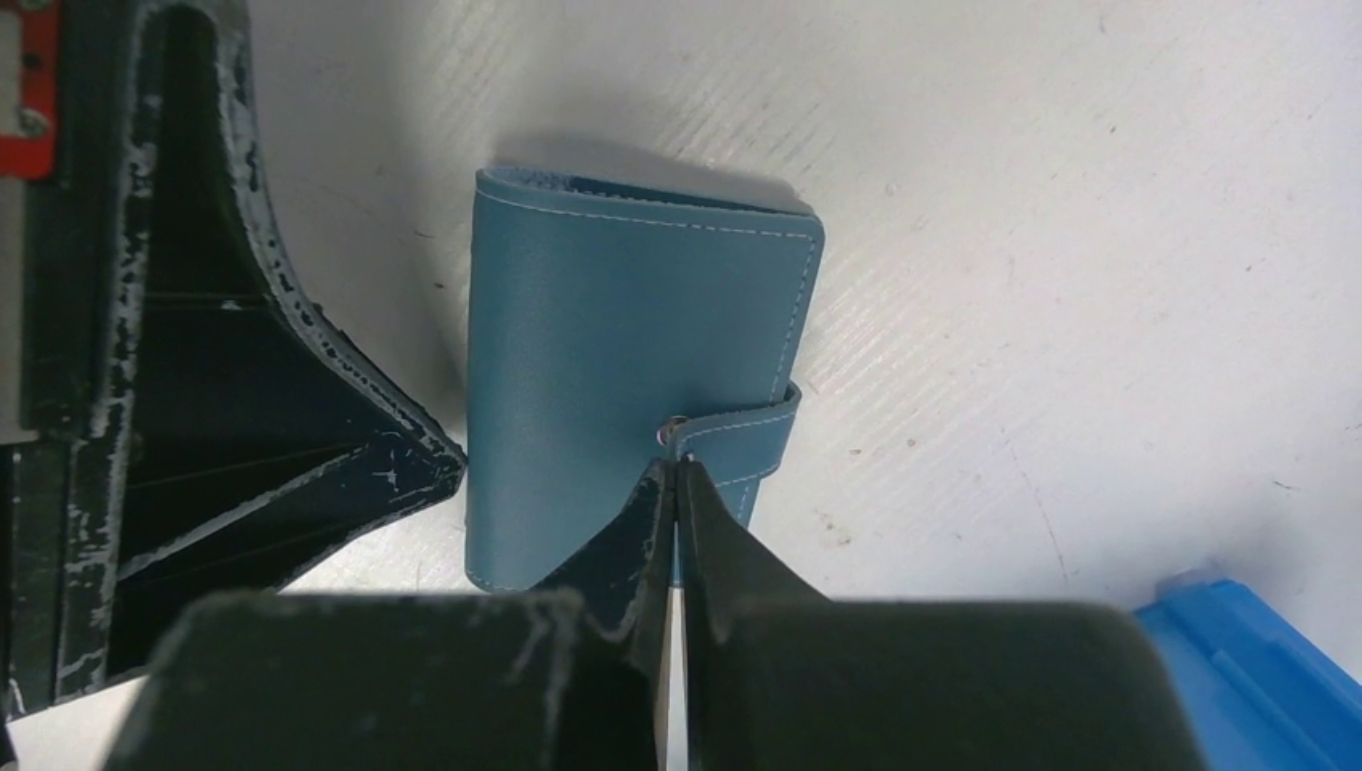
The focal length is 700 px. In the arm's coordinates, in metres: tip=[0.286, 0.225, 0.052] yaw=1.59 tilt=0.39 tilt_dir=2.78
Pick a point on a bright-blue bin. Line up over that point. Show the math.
Bright-blue bin: at (1269, 697)
Where the gripper would land: (667, 436)
Error right in the picture ≈ 0.186 m
Error up in the picture ≈ -0.104 m
Picture right, in the arm's axes = (cos(yaw), sin(yaw)) = (cos(1.59), sin(1.59)) = (-0.019, 1.000)
Picture up, in the arm's axes = (-sin(yaw), cos(yaw)) = (-1.000, -0.019)
Move = error right × picture right + error up × picture up = 0.186 × (-0.019, 1.000) + (-0.104) × (-1.000, -0.019) = (0.100, 0.188) m
Goal = tip + move = (0.286, 0.225) + (0.100, 0.188) = (0.386, 0.413) m
Distance to move = √(0.100² + 0.188²) = 0.213 m
Lined up already (within 0.02 m)? 0.213 ≥ 0.02, so no
